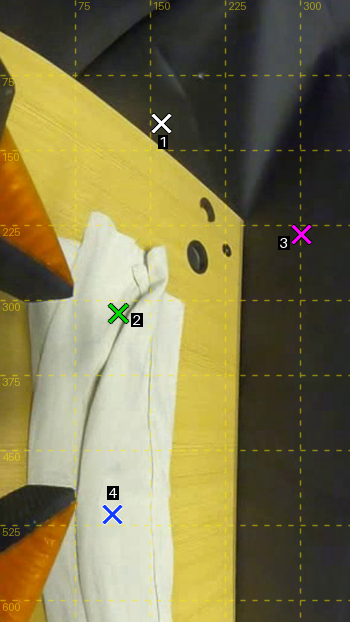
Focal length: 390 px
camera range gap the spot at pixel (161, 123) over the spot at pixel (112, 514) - 34.6cm.
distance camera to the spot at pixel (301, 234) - 55.0cm.
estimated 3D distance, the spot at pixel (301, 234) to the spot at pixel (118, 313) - 32.6cm.
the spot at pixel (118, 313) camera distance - 45.0cm.
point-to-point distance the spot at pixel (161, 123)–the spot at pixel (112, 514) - 69.1cm.
